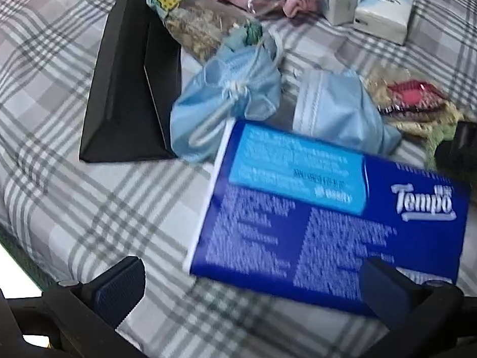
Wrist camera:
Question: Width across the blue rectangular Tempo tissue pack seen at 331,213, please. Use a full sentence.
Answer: The breadth of the blue rectangular Tempo tissue pack seen at 331,213 is about 8.9 centimetres.

